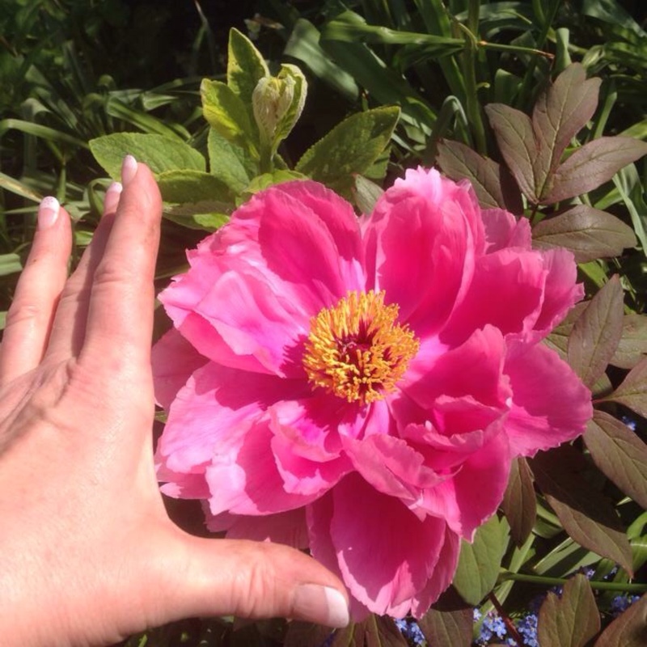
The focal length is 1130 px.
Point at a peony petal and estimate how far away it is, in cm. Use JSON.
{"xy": [422, 247], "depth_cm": 44.0}
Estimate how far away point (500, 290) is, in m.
0.415
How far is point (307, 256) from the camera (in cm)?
44.4
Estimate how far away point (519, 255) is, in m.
0.404
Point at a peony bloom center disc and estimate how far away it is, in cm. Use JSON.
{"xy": [358, 348], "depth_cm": 44.2}
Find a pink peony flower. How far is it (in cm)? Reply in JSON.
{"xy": [364, 378], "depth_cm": 43.9}
